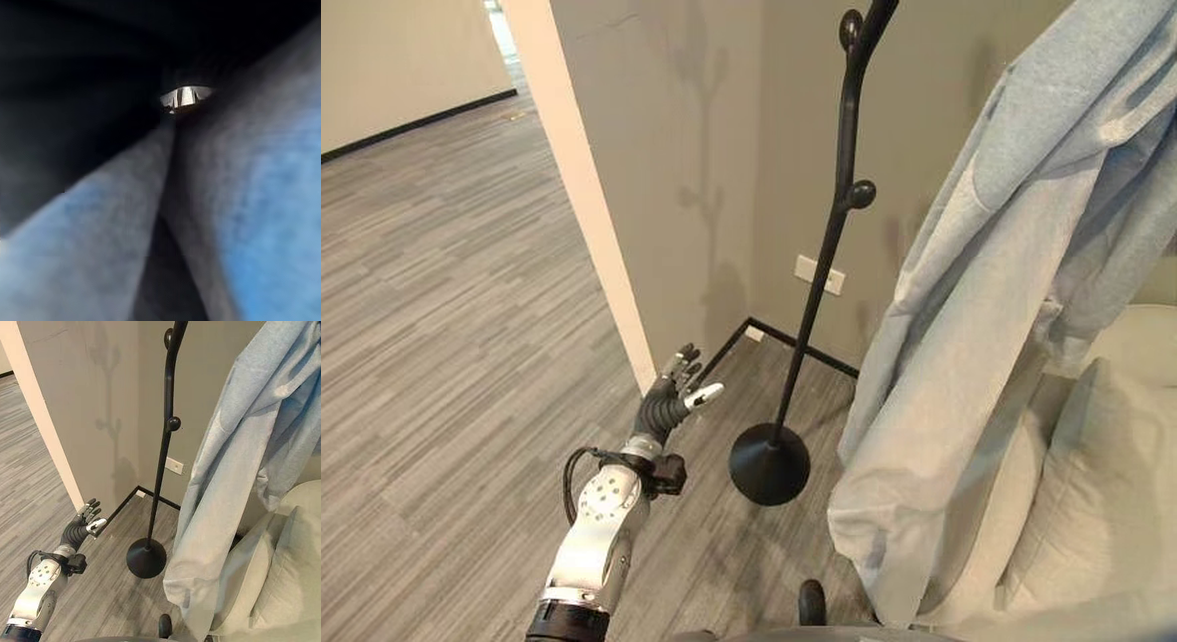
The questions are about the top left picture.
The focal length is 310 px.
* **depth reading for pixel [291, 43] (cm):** 7.2
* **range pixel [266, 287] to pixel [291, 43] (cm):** 5.4
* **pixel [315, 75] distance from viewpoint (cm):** 6.3
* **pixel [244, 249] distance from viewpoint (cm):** 6.8
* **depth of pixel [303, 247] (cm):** 5.8
